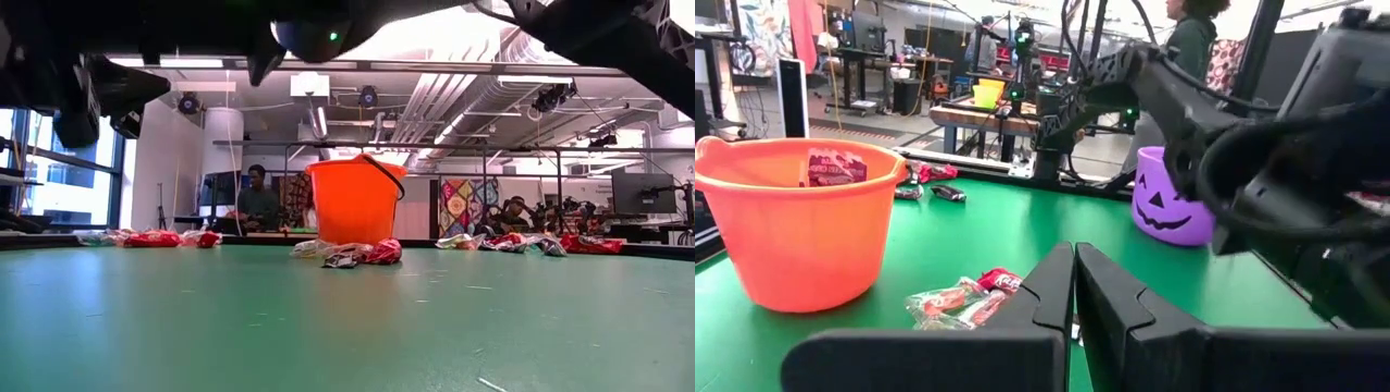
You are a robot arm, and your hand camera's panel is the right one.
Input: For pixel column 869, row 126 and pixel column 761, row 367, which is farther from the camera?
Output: pixel column 869, row 126
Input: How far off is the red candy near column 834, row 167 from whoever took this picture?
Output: ~38.5 cm
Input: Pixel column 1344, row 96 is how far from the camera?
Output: ~16.7 cm
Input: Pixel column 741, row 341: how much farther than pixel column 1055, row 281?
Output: ~20.4 cm
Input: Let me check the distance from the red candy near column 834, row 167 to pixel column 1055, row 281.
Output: ~39.0 cm
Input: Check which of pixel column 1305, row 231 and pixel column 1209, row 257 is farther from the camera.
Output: pixel column 1209, row 257
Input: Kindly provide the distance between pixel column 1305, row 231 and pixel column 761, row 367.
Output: ~37.4 cm
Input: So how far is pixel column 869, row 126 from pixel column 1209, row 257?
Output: ~481.8 cm
